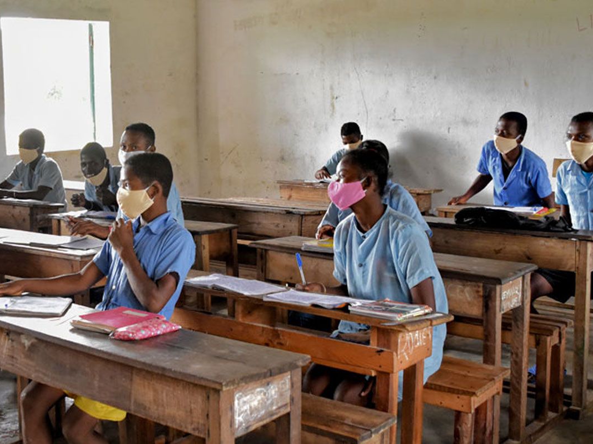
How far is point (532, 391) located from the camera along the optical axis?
4.33 m

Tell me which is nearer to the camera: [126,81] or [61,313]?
[61,313]

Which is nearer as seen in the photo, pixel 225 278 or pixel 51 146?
pixel 225 278

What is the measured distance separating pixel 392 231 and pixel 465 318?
1.12 m

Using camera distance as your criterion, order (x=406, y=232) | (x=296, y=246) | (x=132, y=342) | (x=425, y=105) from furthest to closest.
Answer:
(x=425, y=105), (x=296, y=246), (x=406, y=232), (x=132, y=342)

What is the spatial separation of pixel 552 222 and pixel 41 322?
8.64 feet

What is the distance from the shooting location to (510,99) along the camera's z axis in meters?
7.33

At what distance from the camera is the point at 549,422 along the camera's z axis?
3958 millimetres

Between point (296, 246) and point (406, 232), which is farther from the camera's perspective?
point (296, 246)

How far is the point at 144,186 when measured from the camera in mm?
2959

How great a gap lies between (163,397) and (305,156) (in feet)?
22.0

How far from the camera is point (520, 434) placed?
372 centimetres

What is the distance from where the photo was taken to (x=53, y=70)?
8.22 metres

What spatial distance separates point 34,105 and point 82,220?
4.87 metres

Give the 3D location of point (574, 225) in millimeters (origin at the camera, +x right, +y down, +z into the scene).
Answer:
(1470, 16, 4797)

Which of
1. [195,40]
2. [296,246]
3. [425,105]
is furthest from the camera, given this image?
[195,40]

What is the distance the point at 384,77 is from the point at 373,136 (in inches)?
21.7

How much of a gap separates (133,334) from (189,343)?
15 cm

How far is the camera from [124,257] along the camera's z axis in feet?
9.33

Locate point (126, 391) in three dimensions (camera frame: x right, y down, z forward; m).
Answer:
(-0.44, 0.44, 2.28)

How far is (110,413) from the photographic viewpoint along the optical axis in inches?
108

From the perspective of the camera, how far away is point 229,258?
205 inches

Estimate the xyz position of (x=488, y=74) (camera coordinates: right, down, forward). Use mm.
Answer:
(1581, -1226, 7445)
